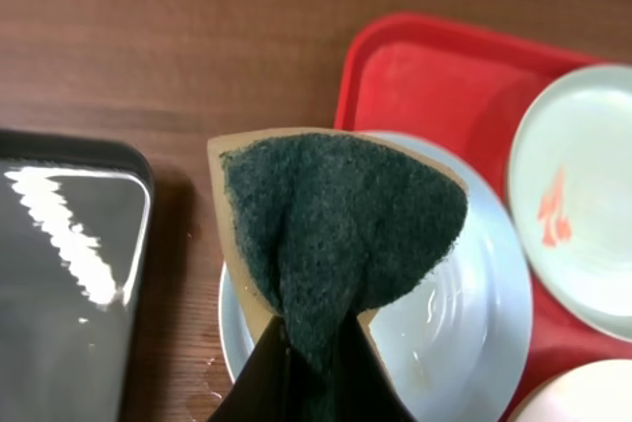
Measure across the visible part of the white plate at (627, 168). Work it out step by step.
Physical size: about 18.4 cm
Edges: (626, 67), (626, 339)
Size in pixels = 339 - 67 = 272 px
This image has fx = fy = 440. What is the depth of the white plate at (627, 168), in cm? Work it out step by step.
Depth = focal length * physical size / size in pixels = 440 * 18.4 / 272 = 29.8 cm
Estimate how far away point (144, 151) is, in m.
0.265
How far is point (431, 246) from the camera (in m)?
0.103
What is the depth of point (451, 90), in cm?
30.1
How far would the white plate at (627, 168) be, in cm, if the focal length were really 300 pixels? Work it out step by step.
Depth = focal length * physical size / size in pixels = 300 * 18.4 / 272 = 20.3 cm
